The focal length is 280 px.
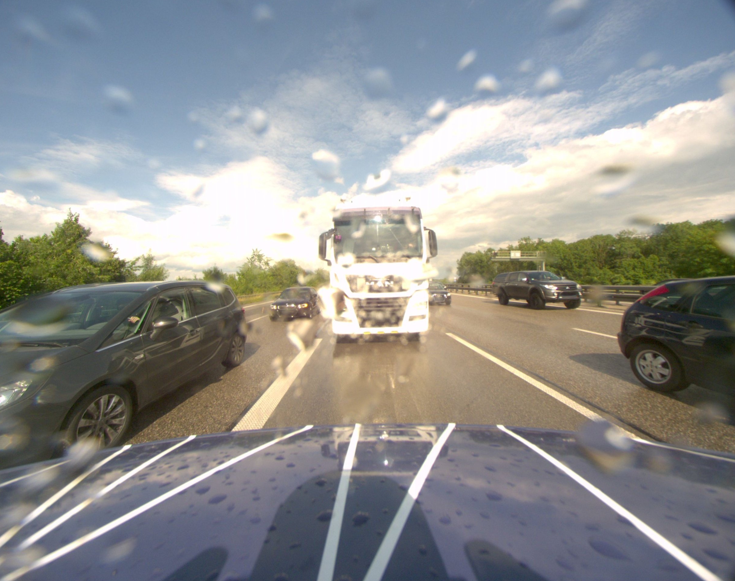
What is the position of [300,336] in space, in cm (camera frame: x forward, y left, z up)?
(866, 212, -145)

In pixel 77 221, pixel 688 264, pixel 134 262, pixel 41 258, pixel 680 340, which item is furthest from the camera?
pixel 688 264

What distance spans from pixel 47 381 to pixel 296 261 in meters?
66.4

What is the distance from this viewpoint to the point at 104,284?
14.2 metres

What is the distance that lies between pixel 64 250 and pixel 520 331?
22853 millimetres

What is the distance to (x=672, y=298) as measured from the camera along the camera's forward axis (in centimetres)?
360

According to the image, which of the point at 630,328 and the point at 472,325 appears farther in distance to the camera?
the point at 472,325

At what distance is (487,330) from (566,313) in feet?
19.6

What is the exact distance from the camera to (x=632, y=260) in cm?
7848

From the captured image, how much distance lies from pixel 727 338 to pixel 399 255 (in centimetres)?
548

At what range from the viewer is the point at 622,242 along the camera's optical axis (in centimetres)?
8169

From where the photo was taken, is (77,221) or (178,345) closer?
(178,345)

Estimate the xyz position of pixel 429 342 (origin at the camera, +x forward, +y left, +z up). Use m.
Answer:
(7.38, -1.63, -1.36)

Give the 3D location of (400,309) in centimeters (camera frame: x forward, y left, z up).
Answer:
(671, -78, -45)

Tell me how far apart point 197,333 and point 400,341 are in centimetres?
494

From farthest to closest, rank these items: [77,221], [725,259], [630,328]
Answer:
[725,259]
[77,221]
[630,328]

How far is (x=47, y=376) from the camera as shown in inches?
86.2

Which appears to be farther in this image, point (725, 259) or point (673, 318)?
point (725, 259)

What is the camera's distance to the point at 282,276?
52063 millimetres

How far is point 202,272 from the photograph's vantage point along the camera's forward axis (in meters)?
28.8

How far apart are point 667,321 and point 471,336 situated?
429 centimetres

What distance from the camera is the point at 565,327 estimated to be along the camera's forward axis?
29.4 feet

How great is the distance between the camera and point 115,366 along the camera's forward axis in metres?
2.68
